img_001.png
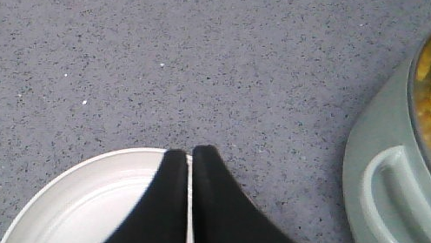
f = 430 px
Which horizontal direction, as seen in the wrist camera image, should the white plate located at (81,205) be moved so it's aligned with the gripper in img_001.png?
Right
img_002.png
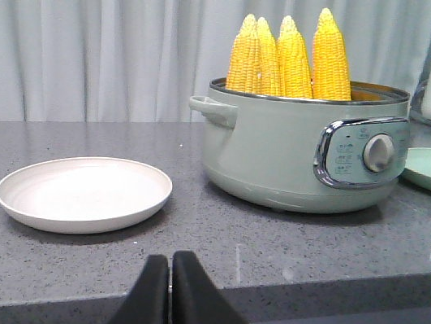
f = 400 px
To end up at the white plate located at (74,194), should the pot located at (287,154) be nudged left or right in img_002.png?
Left
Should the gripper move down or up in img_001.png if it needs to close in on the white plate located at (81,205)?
Down
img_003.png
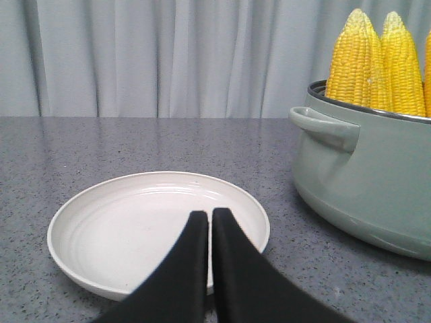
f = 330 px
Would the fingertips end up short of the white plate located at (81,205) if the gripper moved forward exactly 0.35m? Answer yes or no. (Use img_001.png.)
No
